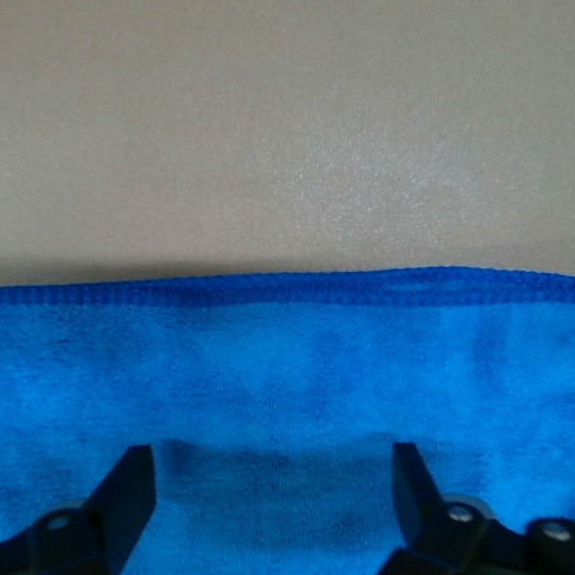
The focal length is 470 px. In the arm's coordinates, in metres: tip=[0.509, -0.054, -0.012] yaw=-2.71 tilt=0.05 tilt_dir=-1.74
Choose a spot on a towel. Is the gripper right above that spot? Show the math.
Towel: pixel (270, 388)
Spot straight below the gripper: (273, 458)
Error right in the picture ≈ 0.000 m
Error up in the picture ≈ 0.030 m
Picture right, in the arm's axes = (cos(yaw), sin(yaw)) = (cos(-2.71), sin(-2.71)) = (-0.908, -0.418)
Picture up, in the arm's axes = (-sin(yaw), cos(yaw)) = (0.418, -0.908)
Move = error right × picture right + error up × picture up = 0.000 × (-0.908, -0.418) + 0.030 × (0.418, -0.908) = (0.013, -0.027) m
Target = tip + move = (0.509, -0.054) + (0.013, -0.027) = (0.522, -0.081) m
Distance to move = √(0.013² + (-0.027)²) = 0.030 m
Lined up (within 0.02 m)? 0.030 ≥ 0.02, so no
